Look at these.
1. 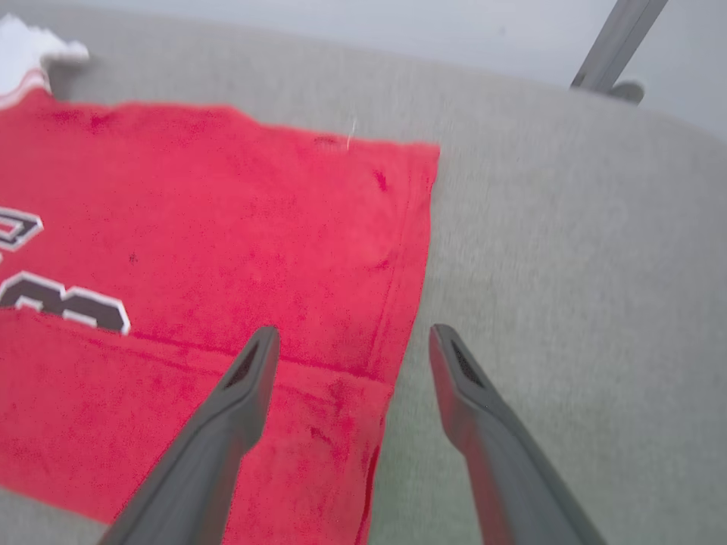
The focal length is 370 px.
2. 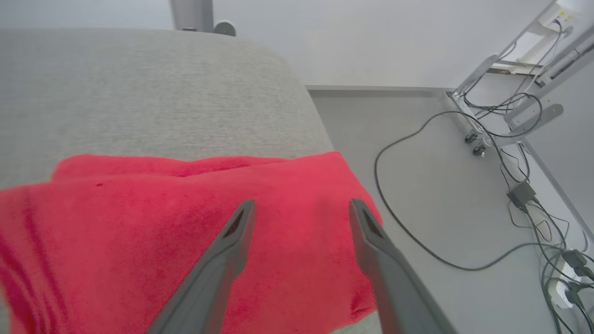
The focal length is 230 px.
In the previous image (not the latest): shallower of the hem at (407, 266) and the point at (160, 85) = hem at (407, 266)
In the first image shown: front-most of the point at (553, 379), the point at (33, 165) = point at (553, 379)
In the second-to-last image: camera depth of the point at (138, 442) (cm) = 17.3
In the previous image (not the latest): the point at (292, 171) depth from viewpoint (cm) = 25.5
